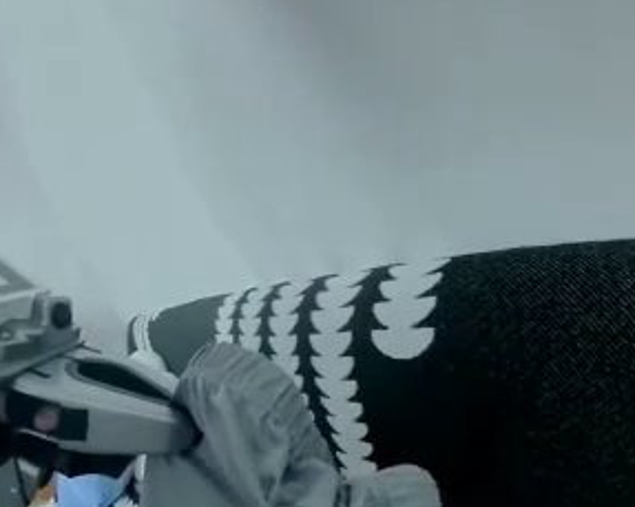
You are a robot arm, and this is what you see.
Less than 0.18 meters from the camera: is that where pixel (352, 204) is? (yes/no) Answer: no
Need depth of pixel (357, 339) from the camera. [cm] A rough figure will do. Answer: 22 centimeters
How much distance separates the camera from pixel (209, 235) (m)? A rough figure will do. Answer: 0.48 meters
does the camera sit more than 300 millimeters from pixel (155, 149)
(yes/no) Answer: yes
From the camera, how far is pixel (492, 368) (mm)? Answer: 153 millimeters
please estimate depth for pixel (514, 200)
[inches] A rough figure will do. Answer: 8 inches
